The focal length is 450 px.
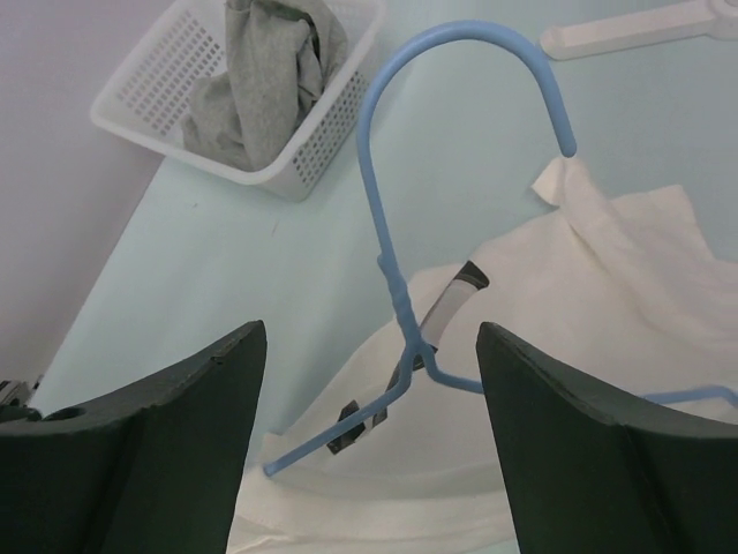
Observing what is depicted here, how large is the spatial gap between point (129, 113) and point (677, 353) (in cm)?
69.5

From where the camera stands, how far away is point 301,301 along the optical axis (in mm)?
488

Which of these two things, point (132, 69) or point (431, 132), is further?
point (132, 69)

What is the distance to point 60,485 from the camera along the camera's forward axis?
0.182 ft

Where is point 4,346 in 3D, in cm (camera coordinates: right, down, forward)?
(-47.1, 8.5, 56.7)

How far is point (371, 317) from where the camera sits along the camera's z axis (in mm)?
454

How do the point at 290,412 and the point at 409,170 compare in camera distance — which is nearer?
the point at 290,412

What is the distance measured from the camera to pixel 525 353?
0.359 feet

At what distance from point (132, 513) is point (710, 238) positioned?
455mm

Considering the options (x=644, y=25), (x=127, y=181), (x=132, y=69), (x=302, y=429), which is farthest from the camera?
(x=127, y=181)

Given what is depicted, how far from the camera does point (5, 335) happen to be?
56.6 centimetres

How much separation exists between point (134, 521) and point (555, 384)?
7.9 cm

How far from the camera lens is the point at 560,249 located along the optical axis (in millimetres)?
412

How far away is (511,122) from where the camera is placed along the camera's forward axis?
0.493 metres

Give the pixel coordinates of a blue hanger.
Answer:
(370, 173)

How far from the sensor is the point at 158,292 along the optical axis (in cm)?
55.9

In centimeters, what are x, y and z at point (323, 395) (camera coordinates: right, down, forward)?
(-4.9, 11.1, 43.8)

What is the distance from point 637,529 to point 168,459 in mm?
76
